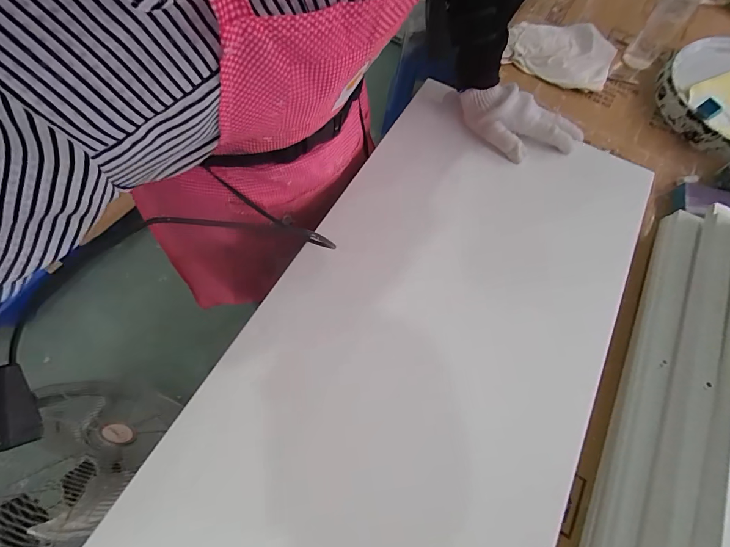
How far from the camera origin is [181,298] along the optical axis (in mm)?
1236

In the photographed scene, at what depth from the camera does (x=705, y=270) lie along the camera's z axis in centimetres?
42.2

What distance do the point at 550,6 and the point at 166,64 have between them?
0.830 meters

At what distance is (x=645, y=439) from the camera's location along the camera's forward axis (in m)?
0.372

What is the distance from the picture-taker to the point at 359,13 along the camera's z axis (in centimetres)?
20.9

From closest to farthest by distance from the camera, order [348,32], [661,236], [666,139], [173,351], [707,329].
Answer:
[348,32], [707,329], [661,236], [666,139], [173,351]

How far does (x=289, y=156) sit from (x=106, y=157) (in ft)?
0.689

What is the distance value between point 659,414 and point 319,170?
1.518 ft

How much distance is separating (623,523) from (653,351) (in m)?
0.189

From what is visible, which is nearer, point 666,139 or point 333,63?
point 333,63

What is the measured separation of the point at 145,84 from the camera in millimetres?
182

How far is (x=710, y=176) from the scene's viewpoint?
544mm

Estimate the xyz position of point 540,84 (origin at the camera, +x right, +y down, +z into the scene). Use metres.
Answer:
(0.310, -0.335, 0.625)

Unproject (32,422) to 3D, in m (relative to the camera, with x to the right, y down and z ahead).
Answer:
(-0.292, 0.131, 0.310)

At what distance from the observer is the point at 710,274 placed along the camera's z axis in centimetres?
41.4

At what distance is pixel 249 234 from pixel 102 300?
3.172 ft

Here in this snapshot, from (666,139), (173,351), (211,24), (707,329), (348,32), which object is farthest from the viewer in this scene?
(173,351)

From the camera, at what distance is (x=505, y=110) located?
459mm

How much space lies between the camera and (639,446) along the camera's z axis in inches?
14.68

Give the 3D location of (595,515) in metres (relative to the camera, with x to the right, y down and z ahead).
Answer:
(0.242, 0.255, 0.372)

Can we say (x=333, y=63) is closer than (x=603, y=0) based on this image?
Yes

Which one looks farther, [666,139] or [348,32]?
[666,139]

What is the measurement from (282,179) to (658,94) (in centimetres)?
66.7
